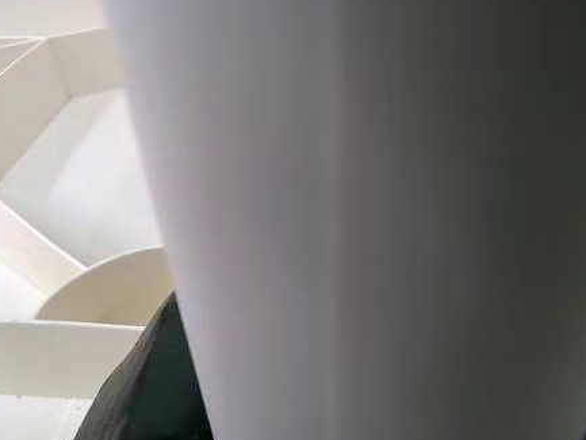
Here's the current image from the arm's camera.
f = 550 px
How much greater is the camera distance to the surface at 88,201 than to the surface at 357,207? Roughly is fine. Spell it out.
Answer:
Nineteen centimetres.
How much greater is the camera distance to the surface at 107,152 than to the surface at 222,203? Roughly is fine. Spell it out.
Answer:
Twenty-two centimetres.
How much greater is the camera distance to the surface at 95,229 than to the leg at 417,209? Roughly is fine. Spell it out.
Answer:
Eighteen centimetres.
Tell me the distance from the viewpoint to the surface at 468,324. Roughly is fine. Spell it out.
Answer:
Five centimetres.
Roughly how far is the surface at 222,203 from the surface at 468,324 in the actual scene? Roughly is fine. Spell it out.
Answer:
Three centimetres.
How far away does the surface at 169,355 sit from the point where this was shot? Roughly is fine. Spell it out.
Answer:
Seven centimetres.
